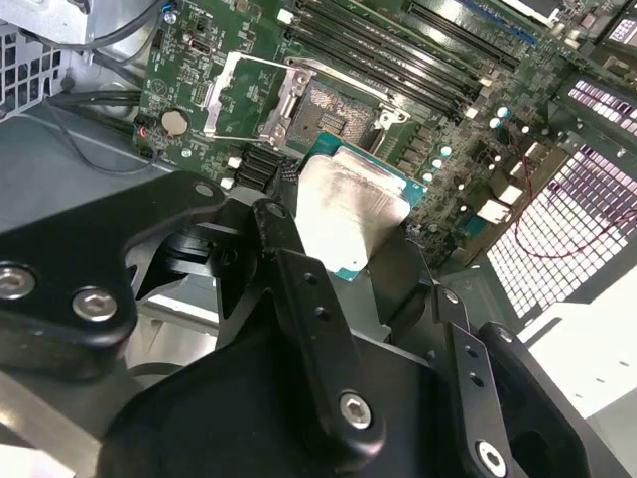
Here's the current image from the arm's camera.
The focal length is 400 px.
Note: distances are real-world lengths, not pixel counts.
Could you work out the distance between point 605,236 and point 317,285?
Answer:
234 mm
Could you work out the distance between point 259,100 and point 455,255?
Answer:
213 mm
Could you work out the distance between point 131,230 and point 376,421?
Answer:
57 mm
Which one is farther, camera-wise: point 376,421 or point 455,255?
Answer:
point 455,255
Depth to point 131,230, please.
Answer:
78 mm
